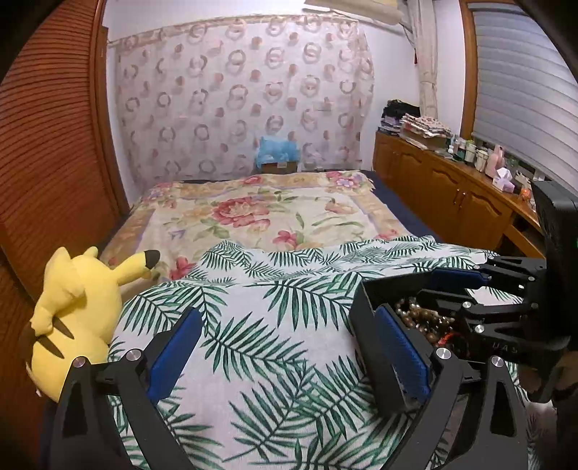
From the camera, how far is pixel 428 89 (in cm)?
129.6

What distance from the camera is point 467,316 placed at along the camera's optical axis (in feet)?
0.374

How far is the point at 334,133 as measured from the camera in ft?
5.918

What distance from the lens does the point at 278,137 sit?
1794mm

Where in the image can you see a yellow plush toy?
(72, 318)

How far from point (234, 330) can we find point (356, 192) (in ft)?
3.661

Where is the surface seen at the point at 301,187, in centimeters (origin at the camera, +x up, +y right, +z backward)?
(32.4, 6.9, -119.5)

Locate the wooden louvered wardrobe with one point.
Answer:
(47, 162)

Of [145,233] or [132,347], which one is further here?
[145,233]

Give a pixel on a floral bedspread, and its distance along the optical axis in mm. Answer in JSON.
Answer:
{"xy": [260, 213], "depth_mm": 982}

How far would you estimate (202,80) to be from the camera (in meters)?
1.338

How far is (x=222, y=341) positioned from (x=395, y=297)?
0.196 metres

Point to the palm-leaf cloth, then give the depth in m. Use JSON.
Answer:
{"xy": [274, 318], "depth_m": 0.238}

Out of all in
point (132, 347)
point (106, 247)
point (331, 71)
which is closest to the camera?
point (132, 347)

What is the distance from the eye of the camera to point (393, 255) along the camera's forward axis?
51.6cm

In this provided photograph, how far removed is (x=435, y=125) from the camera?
4.070ft

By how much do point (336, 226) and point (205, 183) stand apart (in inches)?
32.86

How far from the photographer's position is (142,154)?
1571mm

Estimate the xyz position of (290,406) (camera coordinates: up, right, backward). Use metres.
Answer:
(-0.143, 0.002, -0.161)

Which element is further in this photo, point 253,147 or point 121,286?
point 253,147

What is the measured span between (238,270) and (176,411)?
17.61 inches

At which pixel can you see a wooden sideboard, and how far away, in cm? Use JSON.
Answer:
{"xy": [451, 195], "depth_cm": 114.9}
